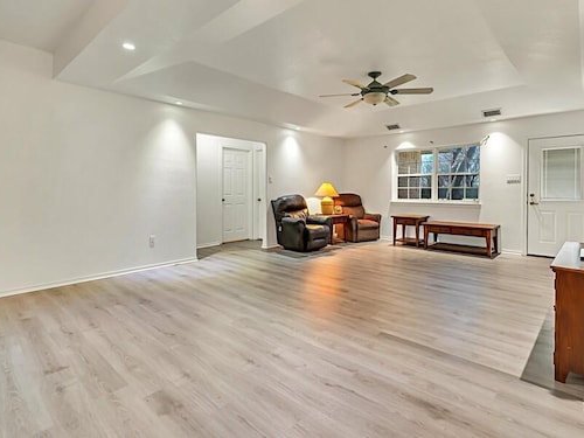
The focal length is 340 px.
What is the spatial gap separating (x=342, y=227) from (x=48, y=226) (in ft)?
18.2

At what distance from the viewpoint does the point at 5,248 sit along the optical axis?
12.1 feet

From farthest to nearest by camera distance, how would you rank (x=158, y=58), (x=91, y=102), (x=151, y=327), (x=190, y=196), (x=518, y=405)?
1. (x=190, y=196)
2. (x=91, y=102)
3. (x=158, y=58)
4. (x=151, y=327)
5. (x=518, y=405)

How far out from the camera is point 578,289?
2.06 metres

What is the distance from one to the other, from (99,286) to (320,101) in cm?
447

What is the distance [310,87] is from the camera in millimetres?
5140

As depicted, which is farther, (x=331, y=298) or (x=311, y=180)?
(x=311, y=180)

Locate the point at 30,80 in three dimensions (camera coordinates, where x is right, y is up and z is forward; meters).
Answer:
(-2.95, 1.57, 3.76)

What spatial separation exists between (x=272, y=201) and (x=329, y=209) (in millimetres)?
1437

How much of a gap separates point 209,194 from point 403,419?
6.24m

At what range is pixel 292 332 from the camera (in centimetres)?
280

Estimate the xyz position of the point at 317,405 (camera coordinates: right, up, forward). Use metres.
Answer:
(0.13, -1.01, 1.84)

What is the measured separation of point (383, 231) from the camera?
323 inches

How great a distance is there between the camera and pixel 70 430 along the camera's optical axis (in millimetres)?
1624

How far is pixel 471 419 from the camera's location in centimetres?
173

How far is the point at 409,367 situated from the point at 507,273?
11.2 ft

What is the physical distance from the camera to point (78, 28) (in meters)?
3.17

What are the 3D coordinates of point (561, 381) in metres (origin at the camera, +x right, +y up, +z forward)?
(1.63, -0.99, 2.09)

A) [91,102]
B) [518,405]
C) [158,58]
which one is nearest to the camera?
[518,405]

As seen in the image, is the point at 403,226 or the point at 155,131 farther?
the point at 403,226

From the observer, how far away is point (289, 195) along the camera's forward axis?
23.3 feet

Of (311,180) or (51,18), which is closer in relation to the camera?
(51,18)

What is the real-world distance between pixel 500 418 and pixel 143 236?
181 inches
